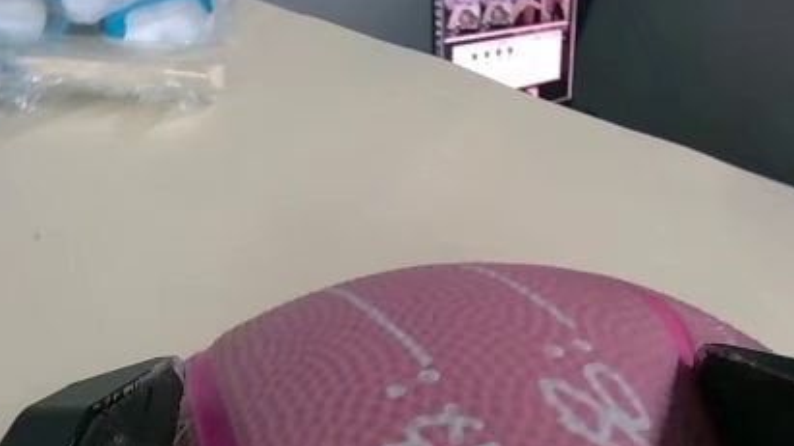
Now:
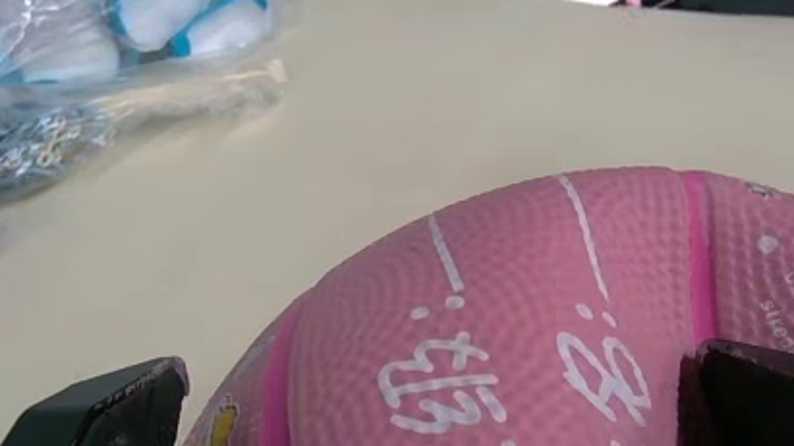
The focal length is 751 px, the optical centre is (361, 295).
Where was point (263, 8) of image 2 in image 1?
[208, 12]
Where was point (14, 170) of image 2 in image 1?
out of view
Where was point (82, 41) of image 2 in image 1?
out of view
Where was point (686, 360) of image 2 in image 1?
on the gripper
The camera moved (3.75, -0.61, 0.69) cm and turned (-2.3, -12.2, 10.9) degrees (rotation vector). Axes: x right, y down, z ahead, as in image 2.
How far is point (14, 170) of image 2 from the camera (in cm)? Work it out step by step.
In image 1: out of view, so can't triangulate
Depth ≈ 44.3 cm
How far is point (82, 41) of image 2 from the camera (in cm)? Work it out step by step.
In image 1: out of view, so can't triangulate
Depth ≈ 54.7 cm
